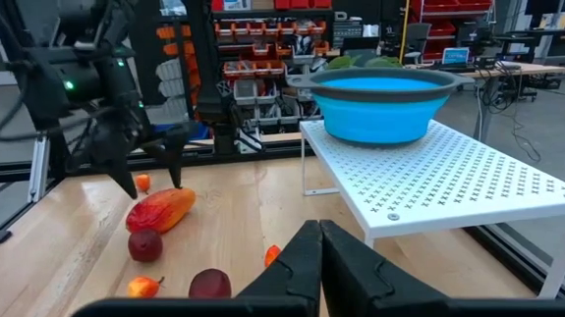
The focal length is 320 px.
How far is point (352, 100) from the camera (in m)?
0.372
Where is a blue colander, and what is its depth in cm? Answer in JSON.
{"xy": [379, 102], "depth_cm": 36.2}
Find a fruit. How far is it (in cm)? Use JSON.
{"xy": [163, 207], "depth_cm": 48.6}
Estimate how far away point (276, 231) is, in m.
0.495
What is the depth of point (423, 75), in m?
0.474
